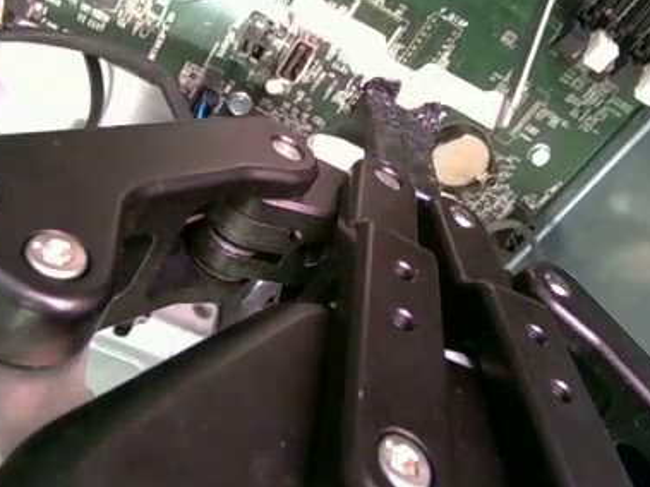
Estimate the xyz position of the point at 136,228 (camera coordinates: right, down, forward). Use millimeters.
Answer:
(-25, -2, 92)

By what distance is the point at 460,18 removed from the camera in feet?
0.646

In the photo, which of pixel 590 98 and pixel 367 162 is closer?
pixel 367 162

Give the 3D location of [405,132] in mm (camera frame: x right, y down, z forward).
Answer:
(18, -25, 150)

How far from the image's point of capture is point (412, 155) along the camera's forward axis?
143 millimetres

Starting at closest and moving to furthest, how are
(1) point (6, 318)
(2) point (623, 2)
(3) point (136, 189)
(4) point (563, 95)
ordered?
(1) point (6, 318) < (3) point (136, 189) < (2) point (623, 2) < (4) point (563, 95)

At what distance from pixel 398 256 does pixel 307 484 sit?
39 mm

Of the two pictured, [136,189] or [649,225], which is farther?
[649,225]

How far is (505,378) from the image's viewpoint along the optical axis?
0.089m

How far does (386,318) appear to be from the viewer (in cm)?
8.3

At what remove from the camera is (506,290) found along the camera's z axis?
0.341 feet

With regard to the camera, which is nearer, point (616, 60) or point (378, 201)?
point (378, 201)

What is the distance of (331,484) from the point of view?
64mm

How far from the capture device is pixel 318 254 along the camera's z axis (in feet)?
0.386

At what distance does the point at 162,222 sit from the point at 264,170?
0.018 metres

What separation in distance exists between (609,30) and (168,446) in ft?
0.576

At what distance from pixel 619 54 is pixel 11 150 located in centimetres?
17.0

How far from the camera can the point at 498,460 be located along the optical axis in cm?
8.2

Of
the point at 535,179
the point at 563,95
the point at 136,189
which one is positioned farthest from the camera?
the point at 535,179

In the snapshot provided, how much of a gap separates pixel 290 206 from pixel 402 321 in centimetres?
3.2

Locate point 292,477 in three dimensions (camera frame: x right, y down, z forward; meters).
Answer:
(-0.003, 0.022, 0.067)

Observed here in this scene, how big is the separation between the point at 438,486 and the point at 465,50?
164mm

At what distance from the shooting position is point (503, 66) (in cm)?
20.7
